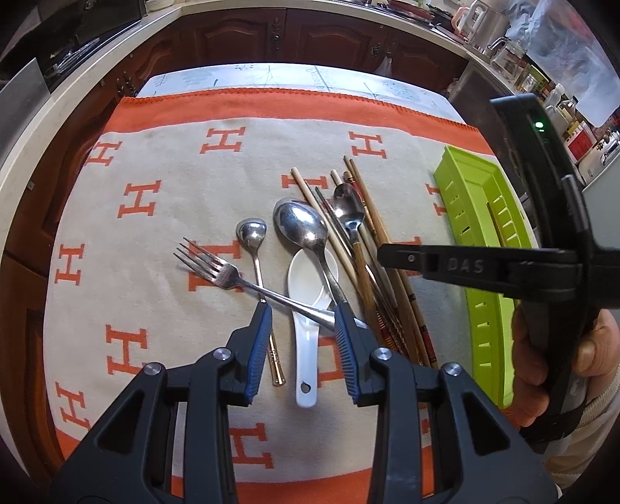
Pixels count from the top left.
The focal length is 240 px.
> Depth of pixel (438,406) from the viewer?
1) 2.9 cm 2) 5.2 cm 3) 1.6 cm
2
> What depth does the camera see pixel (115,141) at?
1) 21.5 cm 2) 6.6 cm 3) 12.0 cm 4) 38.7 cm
1
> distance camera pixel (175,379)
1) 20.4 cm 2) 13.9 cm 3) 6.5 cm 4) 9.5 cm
3
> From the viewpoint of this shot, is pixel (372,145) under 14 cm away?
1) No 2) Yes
1
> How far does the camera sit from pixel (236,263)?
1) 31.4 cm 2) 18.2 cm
2
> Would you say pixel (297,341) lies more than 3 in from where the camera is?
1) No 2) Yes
2
